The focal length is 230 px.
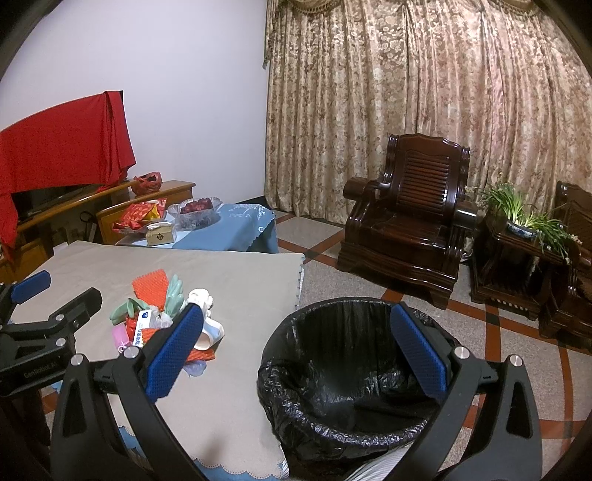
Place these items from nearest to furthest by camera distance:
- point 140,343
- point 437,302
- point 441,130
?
1. point 140,343
2. point 437,302
3. point 441,130

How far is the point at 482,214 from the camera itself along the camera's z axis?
1.303 metres

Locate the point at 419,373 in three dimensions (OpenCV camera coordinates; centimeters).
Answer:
(5.2, 5.6, 7.5)

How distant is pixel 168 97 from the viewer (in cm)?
147.0

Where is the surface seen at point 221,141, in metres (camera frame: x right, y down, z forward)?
(-0.795, -1.067, 2.127)

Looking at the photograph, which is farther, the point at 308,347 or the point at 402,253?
the point at 402,253

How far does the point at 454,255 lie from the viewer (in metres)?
1.017

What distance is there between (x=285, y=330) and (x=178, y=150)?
202.3 centimetres

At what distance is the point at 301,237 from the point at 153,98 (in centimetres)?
188.6

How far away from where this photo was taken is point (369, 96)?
171.3 centimetres

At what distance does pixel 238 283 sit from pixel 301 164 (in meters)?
2.076

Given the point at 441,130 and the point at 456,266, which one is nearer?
the point at 456,266

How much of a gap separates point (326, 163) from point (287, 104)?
0.855 m

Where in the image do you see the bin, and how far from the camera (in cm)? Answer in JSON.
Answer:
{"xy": [352, 418], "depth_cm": 33.0}

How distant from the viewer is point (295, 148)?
2.398m

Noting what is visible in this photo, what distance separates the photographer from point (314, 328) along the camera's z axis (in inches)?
17.29

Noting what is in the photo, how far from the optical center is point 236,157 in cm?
235.1

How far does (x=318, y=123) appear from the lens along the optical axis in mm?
2127
